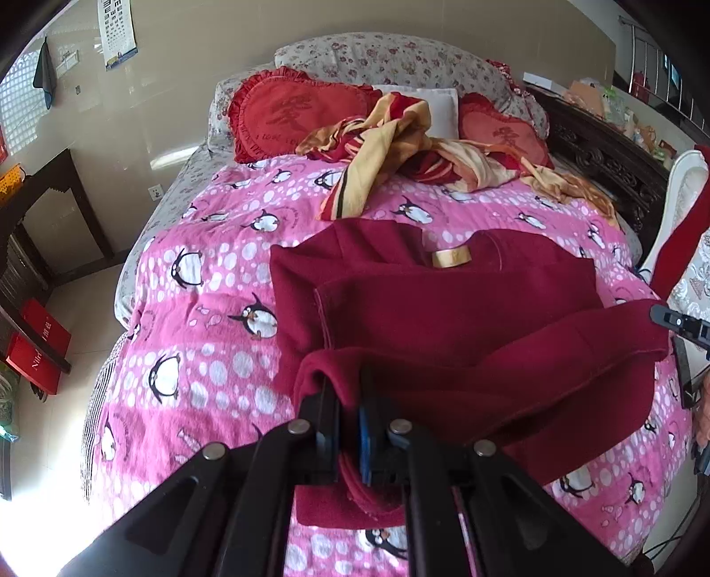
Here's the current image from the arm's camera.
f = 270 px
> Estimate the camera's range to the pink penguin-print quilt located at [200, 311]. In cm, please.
26.4
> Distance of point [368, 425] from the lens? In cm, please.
7.8
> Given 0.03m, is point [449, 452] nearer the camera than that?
No.
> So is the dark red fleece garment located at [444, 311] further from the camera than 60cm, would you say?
No.
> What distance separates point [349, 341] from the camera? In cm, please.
21.2
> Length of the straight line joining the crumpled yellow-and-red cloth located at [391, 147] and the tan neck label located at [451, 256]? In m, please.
0.176
